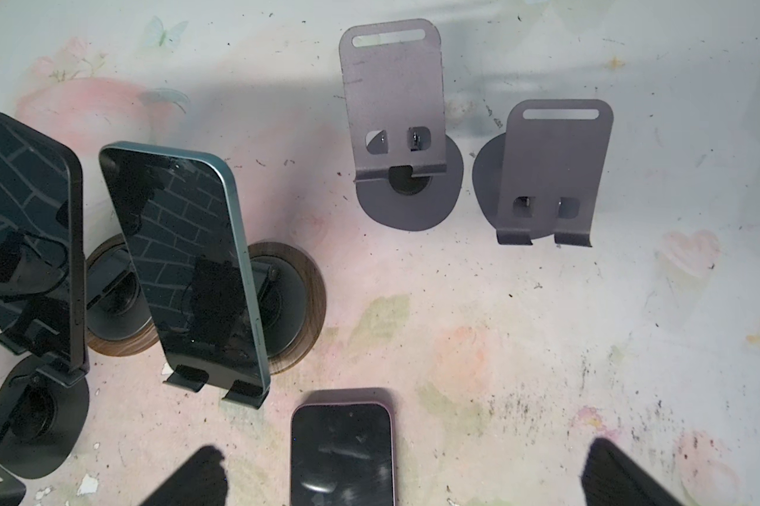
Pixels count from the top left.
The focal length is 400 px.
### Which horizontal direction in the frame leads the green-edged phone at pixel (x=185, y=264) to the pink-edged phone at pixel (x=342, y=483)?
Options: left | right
right

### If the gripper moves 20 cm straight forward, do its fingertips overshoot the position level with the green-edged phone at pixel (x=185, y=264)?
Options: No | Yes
Yes

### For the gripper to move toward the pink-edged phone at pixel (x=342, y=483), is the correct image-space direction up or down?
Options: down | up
down

